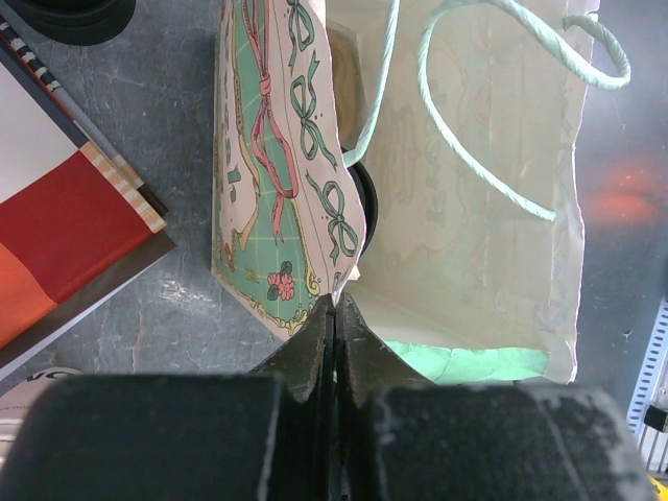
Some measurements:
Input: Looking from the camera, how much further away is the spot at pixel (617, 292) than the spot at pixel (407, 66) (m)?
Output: 0.260 metres
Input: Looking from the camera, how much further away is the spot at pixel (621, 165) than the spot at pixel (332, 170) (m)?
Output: 0.373 metres
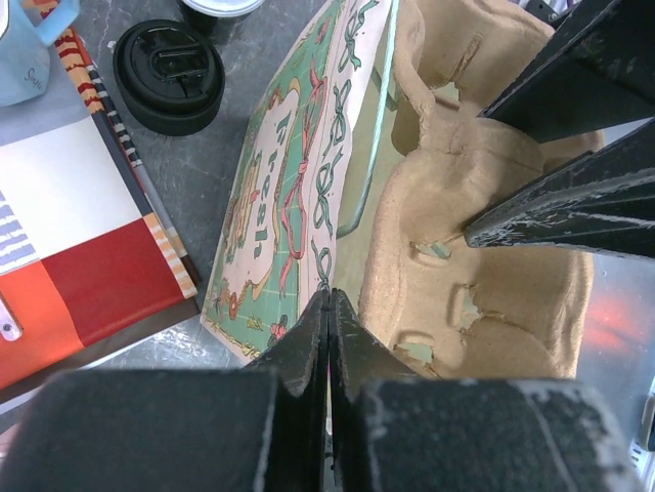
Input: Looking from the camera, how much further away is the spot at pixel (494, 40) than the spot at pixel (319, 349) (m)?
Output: 0.104 metres
